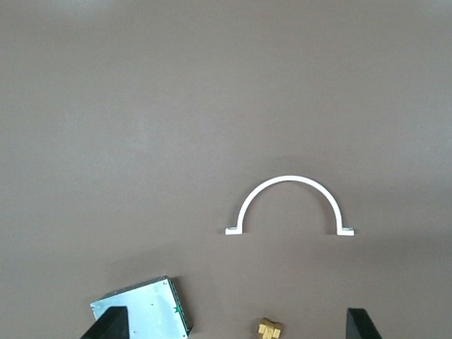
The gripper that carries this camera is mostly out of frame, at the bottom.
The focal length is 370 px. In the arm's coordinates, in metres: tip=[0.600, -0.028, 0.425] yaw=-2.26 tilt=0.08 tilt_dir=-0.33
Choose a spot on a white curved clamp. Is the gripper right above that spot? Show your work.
White curved clamp: at (233, 231)
Going straight down, the gripper lands at: (262, 222)
Offset right in the picture ≈ -0.044 m
Offset up in the picture ≈ -0.009 m
Picture right, in the arm's axes = (cos(yaw), sin(yaw)) = (cos(-2.26), sin(-2.26)) = (-0.636, -0.772)
Picture up, in the arm's axes = (-sin(yaw), cos(yaw)) = (0.772, -0.636)
Move = offset right × picture right + offset up × picture up = -0.044 × (-0.636, -0.772) + (-0.009) × (0.772, -0.636) = (0.021, 0.040) m
Target = tip + move = (0.600, -0.028) + (0.021, 0.040) = (0.621, 0.012) m
Distance to move = √(0.021² + 0.040²) = 0.045 m
Lined up (within 0.02 m)? 0.045 ≥ 0.02, so no
